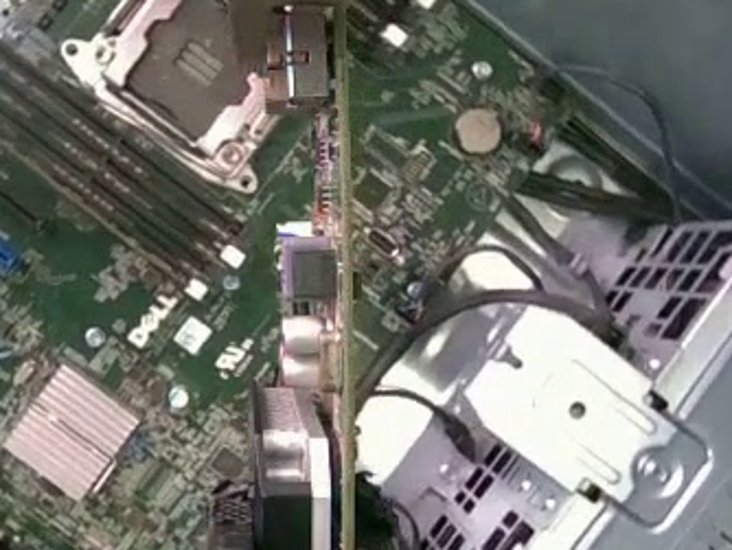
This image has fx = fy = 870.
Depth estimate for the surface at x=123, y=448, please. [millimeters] Close to 362 millimeters.
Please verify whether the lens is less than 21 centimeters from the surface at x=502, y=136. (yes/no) no
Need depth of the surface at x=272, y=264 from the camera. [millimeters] It's about 372 millimeters away.
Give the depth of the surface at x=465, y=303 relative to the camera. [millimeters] Maybe 340 millimeters.
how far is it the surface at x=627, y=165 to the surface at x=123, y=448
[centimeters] ~26.1 centimeters
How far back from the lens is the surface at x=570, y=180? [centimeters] Somewhere near 40.4 centimeters.
